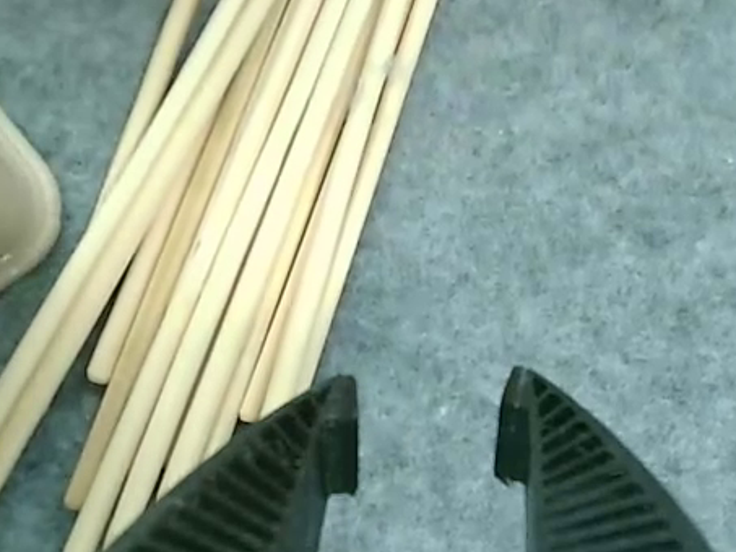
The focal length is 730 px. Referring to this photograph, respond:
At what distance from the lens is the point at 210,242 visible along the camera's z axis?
0.580 ft

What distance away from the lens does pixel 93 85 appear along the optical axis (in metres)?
0.191

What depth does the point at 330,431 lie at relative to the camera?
11.7 centimetres

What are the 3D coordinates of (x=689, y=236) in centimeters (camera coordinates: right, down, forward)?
(8.0, -1.0, 17.8)

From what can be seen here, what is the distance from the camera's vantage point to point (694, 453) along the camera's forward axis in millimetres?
166

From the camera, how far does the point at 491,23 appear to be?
192 mm

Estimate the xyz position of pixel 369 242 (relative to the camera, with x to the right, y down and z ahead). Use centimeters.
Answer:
(0.0, -0.8, 18.0)

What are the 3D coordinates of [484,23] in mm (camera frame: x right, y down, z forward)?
(31, -68, 193)

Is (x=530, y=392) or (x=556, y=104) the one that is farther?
(x=556, y=104)

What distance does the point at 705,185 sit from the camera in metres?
0.181

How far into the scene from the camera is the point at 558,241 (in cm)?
17.8

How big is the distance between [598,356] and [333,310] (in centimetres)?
6.4

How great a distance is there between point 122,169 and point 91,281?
0.029 metres

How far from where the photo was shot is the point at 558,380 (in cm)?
17.1

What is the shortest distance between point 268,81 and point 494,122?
0.191ft

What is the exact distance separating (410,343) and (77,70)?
110 millimetres

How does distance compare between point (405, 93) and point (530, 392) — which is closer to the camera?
point (530, 392)

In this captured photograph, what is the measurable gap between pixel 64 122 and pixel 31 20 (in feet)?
0.101

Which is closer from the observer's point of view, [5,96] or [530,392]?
[530,392]

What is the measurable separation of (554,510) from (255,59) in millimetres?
140

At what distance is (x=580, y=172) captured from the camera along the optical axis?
0.182m
